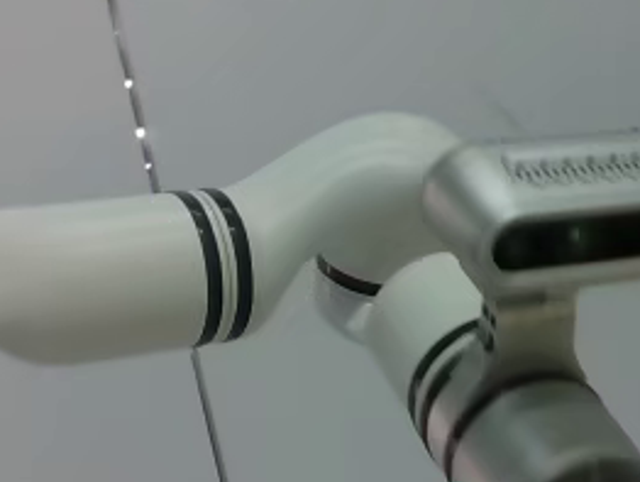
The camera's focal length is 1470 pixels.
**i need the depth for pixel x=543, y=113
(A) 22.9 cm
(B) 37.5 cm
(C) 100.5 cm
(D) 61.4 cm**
C

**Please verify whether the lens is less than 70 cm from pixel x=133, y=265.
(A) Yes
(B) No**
A

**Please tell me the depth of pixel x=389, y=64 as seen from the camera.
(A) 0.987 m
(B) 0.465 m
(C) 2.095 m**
A

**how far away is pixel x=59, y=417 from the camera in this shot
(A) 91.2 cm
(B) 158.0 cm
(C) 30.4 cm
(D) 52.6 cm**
A

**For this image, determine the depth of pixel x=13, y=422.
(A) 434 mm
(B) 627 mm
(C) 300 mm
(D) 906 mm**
D

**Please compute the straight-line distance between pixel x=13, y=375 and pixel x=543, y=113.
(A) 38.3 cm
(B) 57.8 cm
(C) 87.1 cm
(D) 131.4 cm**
A

